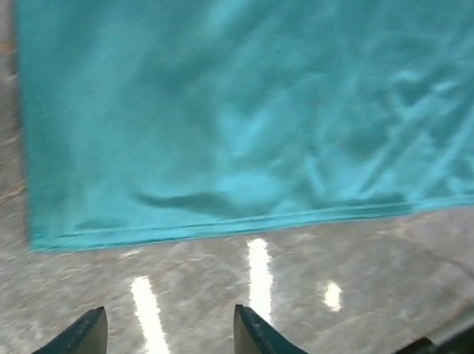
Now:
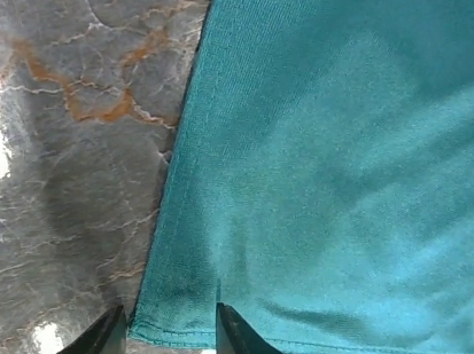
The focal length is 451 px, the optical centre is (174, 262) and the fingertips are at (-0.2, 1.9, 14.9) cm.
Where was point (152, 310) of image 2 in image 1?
[44, 220]
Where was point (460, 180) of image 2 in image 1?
[258, 60]
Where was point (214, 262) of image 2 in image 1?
[82, 165]
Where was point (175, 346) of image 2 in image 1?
[73, 250]
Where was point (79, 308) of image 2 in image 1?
out of view
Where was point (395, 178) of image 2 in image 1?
[207, 66]
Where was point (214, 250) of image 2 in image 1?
[79, 154]
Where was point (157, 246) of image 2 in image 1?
[31, 161]
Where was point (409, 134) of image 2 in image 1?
[205, 26]
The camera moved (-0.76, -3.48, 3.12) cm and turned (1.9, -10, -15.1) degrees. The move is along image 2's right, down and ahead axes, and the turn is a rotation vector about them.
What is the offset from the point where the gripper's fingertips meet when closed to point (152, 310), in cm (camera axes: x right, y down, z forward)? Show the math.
Match in image 1: (44, 220)
Lens distortion: small
With the camera's turn undone = (44, 220) rotated by (-1.9, 10, 15.1) degrees = (138, 215)
Shift in y = 215 - 310 = -95 px
Pixels from centre = 215 - 262 = -47 px
Depth = (focal length × move down - pixels from centre × move ahead) / shift = (451 × (-3.48) - (-47) × 3.12) / (-95) = (-1569.48 - (-146.64)) / (-95) = -1422.84 / (-95) = 15.0 cm
Right of the camera = (x - centre x) × depth / focal length = (152 - 174) × 15.0 / 451 = -0.7 cm
Down from the camera = (y - centre y) × depth / focal length = (310 - 262) × 15.0 / 451 = 1.6 cm
Offset = (right, down, depth) - fingertips = (-0.7, 1.6, 15.0) - (-0.2, 1.9, 14.9) = (-0.5, -0.3, 0.1) cm
If I closed now, would that point be between the fingertips? yes
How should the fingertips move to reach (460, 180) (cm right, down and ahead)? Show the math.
Match in image 1: (258, 60)
Lens distortion: small
With the camera's turn undone = (258, 60) rotated by (-1.9, 10, 15.1) degrees = (392, 107)
Shift in y = 107 - 180 = -73 px
Pixels from centre = 107 - 262 = -155 px
Depth = (focal length × move down - pixels from centre × move ahead) / shift = (451 × (-3.48) - (-155) × 3.12) / (-73) = (-1569.48 - (-483.6)) / (-73) = -1085.88 / (-73) = 14.9 cm
Right of the camera ≈ 9.6 cm
Down from the camera ≈ -2.7 cm
Offset = (right, down, depth) - fingertips = (9.6, -2.7, 14.9) - (-0.2, 1.9, 14.9) = (9.8, -4.6, 0.0) cm
If I closed now, would that point be between the fingertips? no
